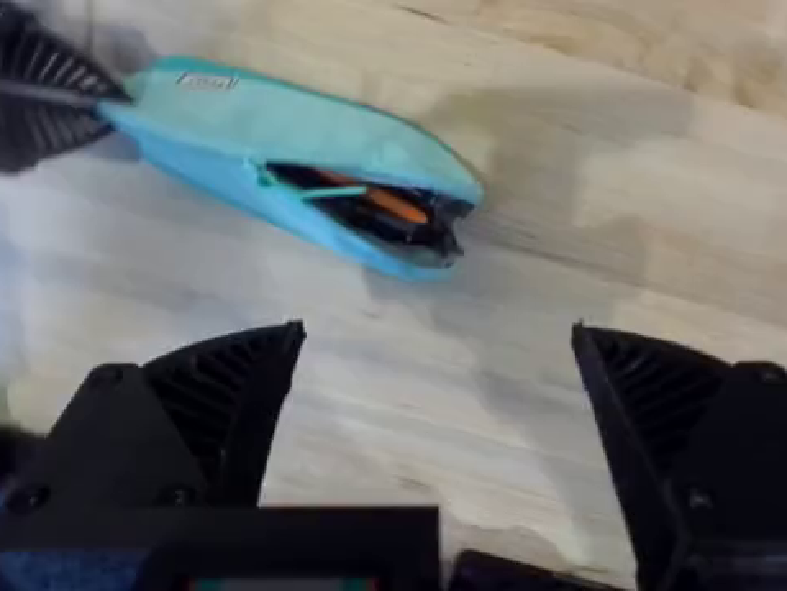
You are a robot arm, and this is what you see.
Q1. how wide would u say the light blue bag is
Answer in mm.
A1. I'd say 83 mm.

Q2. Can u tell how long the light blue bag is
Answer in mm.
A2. Probably 209 mm.

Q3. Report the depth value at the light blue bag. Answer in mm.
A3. Maybe 333 mm.

